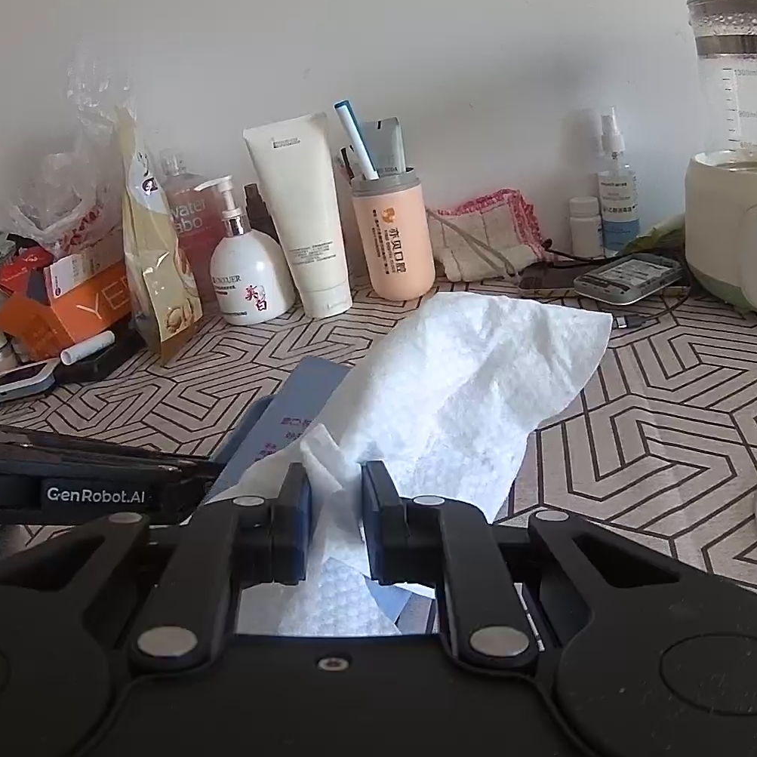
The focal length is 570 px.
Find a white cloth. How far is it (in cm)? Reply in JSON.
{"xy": [447, 398], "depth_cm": 15.2}
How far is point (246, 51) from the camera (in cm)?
55.0
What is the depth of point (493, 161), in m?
0.53
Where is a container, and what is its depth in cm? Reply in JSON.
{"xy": [389, 207], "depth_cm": 46.6}
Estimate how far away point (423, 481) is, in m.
0.15
